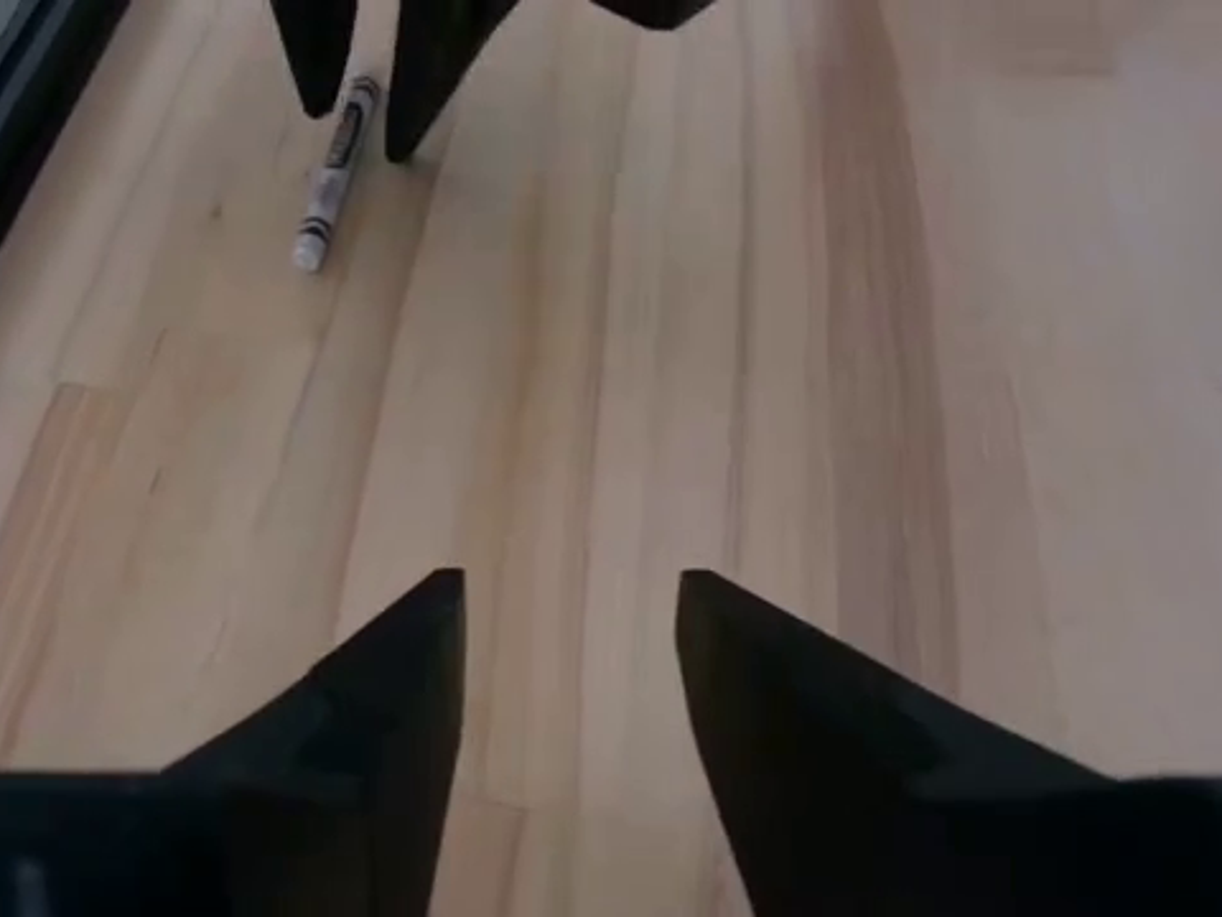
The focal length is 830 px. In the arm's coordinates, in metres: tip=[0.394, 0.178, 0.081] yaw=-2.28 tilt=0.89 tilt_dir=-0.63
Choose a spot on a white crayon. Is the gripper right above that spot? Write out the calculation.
White crayon: at (334, 177)
Going straight down, the gripper lands at: (596, 744)
Offset right in the image: about -0.072 m
Offset up in the image: about 0.168 m
Image right, in the arm's axes = (cos(yaw), sin(yaw)) = (cos(-2.28), sin(-2.28)) = (-0.651, -0.759)
Image up, in the arm's axes = (-sin(yaw), cos(yaw)) = (0.759, -0.651)
Move = offset right * image right + offset up * image up = -0.072 * (-0.651, -0.759) + 0.168 * (0.759, -0.651) = (0.174, -0.055) m
Target = tip + move = (0.394, 0.178) + (0.174, -0.055) = (0.568, 0.123) m
Distance to move = sqrt(0.174^2 + (-0.055)^2) = 0.182 m
Lined up (within 0.02 m)? 0.182 >= 0.02, so no
